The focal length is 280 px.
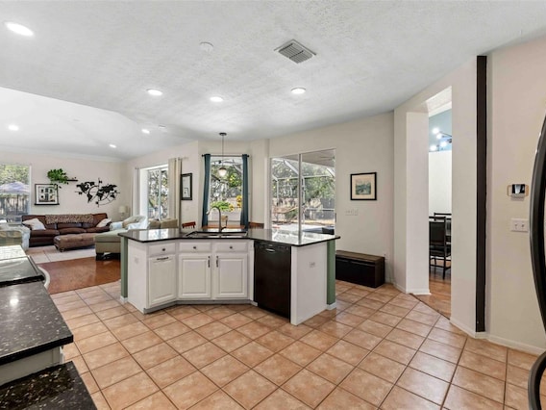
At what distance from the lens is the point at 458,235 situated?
9.32ft

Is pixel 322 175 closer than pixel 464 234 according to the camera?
No

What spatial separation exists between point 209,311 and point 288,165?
11.2 feet

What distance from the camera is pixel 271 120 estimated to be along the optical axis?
466 cm

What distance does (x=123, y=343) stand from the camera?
8.32ft

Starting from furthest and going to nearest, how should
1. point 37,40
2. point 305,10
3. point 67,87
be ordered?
point 67,87, point 37,40, point 305,10

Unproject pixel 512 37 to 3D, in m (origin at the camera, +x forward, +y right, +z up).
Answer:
(2.26, 1.99, 1.39)

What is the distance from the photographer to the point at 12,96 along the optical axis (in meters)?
4.79

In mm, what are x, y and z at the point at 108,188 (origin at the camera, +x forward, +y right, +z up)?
(9392, -5604, 575)

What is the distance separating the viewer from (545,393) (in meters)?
0.72

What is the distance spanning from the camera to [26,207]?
8.05 meters

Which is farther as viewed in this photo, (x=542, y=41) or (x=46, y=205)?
(x=46, y=205)

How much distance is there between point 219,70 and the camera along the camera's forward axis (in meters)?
2.87

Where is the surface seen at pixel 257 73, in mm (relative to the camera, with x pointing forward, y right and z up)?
(2932, -168, 1400)

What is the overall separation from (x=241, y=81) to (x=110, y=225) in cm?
734

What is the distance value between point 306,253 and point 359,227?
6.47 ft

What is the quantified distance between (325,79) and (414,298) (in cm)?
299

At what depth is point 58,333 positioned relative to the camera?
2.71ft

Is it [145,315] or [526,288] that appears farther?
[145,315]

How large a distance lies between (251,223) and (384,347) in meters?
3.82

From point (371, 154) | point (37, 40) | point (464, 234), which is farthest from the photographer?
point (371, 154)

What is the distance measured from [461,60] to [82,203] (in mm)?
10260

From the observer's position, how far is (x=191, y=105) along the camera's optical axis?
13.0ft
